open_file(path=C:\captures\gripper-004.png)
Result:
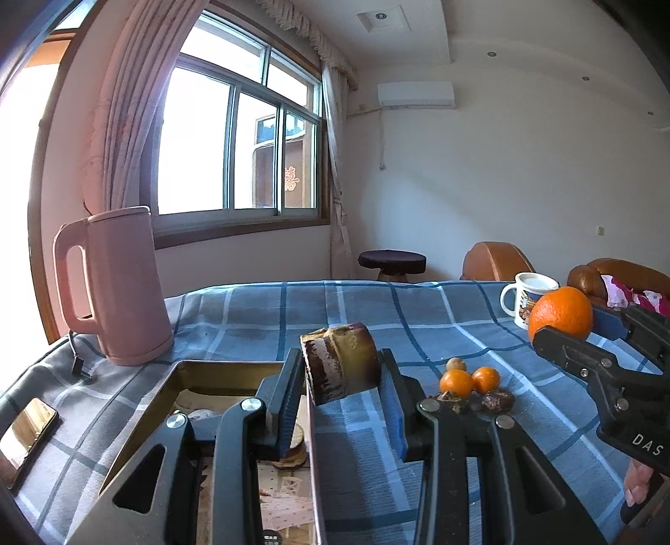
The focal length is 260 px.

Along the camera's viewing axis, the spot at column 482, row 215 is 2.2m out.
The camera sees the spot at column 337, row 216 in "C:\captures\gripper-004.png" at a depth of 2.5m.
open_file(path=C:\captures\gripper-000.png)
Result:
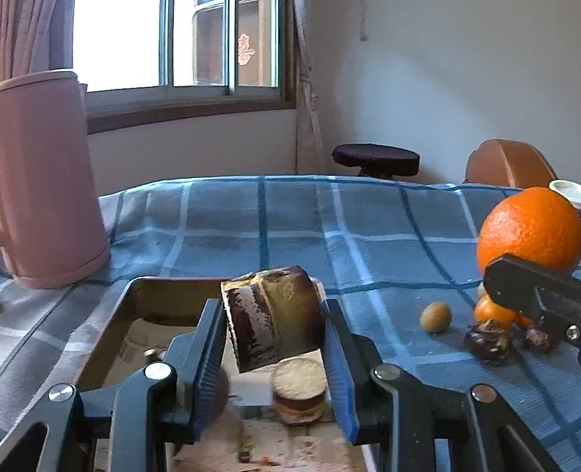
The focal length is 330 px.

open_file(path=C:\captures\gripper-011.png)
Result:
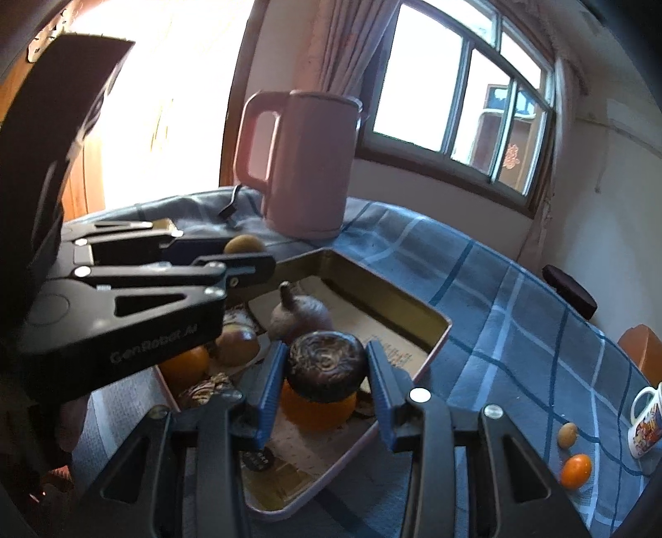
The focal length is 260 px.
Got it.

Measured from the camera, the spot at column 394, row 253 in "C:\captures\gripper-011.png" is 0.4m away.
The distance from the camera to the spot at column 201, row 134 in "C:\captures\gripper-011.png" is 0.9m.
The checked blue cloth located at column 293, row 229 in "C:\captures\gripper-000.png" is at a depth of 0.4m.
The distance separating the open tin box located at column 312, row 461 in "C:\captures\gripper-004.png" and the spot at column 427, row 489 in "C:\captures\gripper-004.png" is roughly 0.1m.
